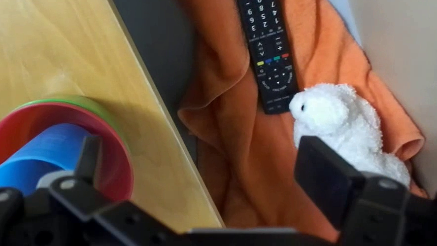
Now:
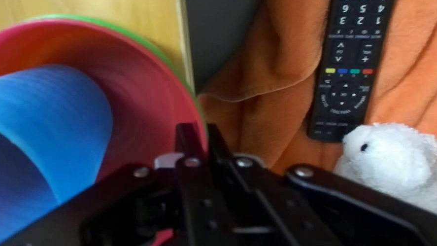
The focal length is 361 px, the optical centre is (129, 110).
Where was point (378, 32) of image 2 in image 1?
[280, 28]
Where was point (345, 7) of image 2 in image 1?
[251, 19]
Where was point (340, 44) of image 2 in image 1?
[259, 43]
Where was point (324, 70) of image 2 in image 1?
[256, 64]
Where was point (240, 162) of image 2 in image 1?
on the gripper
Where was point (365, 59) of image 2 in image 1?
[280, 48]
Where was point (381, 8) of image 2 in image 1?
[274, 12]
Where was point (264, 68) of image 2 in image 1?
[215, 76]
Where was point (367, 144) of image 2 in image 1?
[303, 104]
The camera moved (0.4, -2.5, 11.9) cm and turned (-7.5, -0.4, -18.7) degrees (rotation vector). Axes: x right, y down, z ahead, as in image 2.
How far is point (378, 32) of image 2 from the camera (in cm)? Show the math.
Match in image 1: (280, 28)
Lens distortion: small
Corrected for the turn = (280, 28) rotated by (7.5, 0.4, 18.7) degrees = (314, 33)
Disparity in x = 314 − 378 = -64 px
Pixels from centre = 314 − 129 = 185 px
Depth = (focal length × move right − pixels from centre × move ahead) ÷ disparity = (361 × 0.4 − 185 × 11.9) ÷ (-64) = (144.4 − 2201.5) ÷ (-64) = -2057.1 ÷ (-64) = 32.1 cm
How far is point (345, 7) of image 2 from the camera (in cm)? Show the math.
Match in image 1: (251, 19)
Lens distortion: small
Corrected for the turn = (251, 19) rotated by (7.5, 0.4, 18.7) degrees = (290, 14)
Disparity in x = 290 − 345 = -55 px
Pixels from centre = 290 − 129 = 161 px
Depth = (focal length × move right − pixels from centre × move ahead) ÷ disparity = (361 × 0.4 − 161 × 11.9) ÷ (-55) = (144.4 − 1915.9) ÷ (-55) = -1771.5 ÷ (-55) = 32.2 cm
